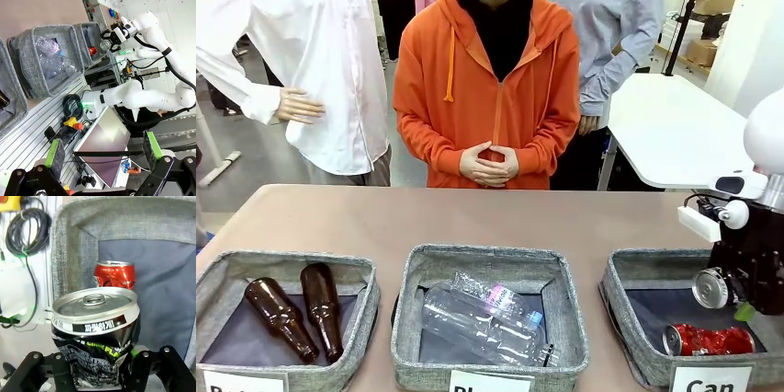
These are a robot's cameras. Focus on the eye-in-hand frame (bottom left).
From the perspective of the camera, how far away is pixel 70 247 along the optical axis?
0.662ft

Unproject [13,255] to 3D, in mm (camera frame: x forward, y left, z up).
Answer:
(413, 256, 116)

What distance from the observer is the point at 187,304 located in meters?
0.214

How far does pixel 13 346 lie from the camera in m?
1.747

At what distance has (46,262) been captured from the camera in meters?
0.428

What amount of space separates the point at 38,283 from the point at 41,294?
0.035 metres

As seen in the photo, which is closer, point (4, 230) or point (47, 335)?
point (4, 230)

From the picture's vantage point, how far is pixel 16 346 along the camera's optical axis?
1.727 m

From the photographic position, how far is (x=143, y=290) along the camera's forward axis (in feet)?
0.752

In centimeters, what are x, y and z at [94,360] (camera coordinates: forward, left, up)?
(9.2, 0.2, -4.1)

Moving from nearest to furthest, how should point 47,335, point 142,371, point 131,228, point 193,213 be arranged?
1. point 142,371
2. point 193,213
3. point 131,228
4. point 47,335

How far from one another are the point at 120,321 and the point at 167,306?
0.533 feet

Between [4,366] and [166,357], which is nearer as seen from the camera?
[166,357]

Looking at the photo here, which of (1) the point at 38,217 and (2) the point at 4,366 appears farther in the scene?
(2) the point at 4,366

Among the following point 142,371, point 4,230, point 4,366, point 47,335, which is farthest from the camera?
point 4,366

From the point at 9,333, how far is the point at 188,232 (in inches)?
80.65

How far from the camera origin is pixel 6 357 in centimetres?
187.4

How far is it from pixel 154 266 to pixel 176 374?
0.168 metres

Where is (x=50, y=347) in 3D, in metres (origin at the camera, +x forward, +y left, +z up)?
(1.546, 0.503, -0.577)

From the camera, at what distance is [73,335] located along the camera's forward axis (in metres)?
0.090

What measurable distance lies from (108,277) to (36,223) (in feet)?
1.079

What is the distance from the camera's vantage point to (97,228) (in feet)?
0.707
